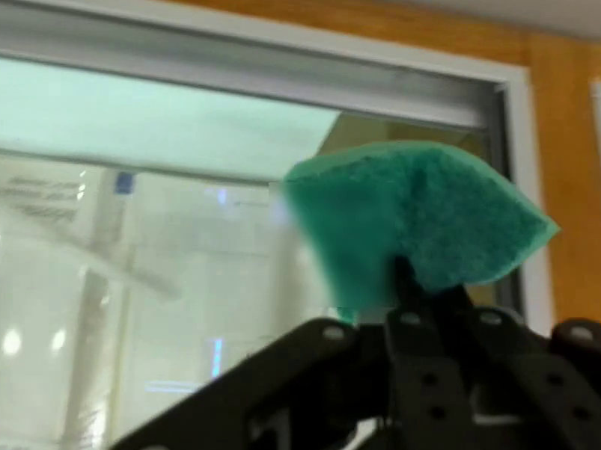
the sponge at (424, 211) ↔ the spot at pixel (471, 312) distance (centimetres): 3.4
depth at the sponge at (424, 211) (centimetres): 15.2
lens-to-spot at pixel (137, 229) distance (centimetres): 39.4
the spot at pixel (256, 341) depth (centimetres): 39.7
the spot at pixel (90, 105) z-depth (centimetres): 32.2
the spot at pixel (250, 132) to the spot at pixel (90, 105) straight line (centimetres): 9.3
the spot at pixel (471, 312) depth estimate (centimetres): 13.0
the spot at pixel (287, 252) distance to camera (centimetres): 41.3
